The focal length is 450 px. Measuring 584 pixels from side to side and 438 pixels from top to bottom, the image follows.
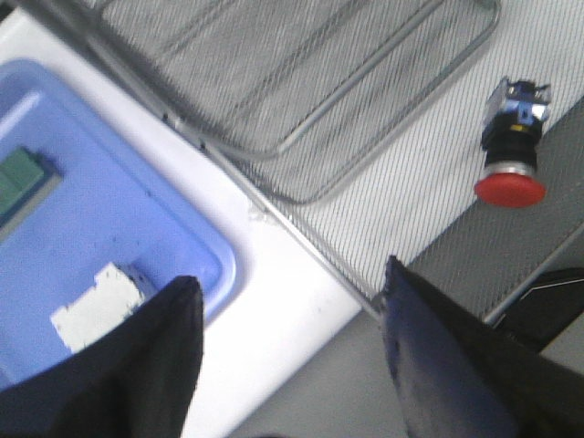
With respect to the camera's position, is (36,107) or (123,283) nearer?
(123,283)

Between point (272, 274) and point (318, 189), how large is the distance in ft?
0.309

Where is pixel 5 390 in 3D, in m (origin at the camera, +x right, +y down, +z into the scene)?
(-0.042, 0.028, 0.066)

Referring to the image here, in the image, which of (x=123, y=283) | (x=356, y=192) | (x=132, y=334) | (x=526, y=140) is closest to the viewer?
(x=132, y=334)

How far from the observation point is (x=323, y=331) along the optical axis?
397 millimetres

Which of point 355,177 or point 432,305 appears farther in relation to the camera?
point 355,177

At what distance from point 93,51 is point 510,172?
9.81 inches

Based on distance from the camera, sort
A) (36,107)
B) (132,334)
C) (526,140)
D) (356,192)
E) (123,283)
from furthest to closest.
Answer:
1. (36,107)
2. (356,192)
3. (123,283)
4. (526,140)
5. (132,334)

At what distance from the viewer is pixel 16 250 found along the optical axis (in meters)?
0.442

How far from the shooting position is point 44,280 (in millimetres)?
433

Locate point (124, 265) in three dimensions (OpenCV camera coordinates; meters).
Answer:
(-0.158, 0.062, 0.423)

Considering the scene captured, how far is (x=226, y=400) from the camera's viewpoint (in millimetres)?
397

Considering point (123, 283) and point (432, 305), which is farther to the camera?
point (123, 283)

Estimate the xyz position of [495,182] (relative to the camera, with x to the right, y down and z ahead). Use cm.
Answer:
(11.7, -0.9, 25.9)

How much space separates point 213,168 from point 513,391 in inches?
15.37

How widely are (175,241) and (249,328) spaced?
0.107 m

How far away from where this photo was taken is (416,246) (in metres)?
0.395

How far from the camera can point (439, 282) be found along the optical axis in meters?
0.366

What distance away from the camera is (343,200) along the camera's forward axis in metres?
0.416

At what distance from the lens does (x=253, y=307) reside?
40.7 centimetres

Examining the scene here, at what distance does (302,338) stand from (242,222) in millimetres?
119

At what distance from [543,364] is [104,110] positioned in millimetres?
464

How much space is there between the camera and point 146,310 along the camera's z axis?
0.305 ft
